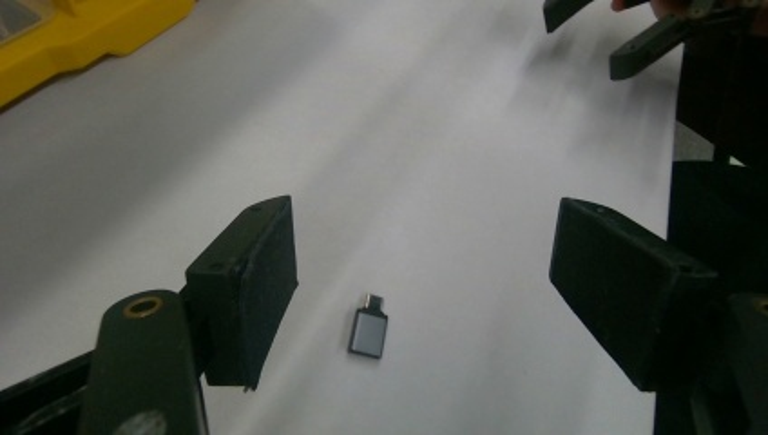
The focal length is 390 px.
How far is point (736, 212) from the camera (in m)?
0.316
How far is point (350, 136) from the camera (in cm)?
22.6
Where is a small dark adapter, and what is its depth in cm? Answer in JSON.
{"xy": [368, 330], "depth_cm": 17.0}
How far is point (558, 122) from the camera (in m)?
0.281
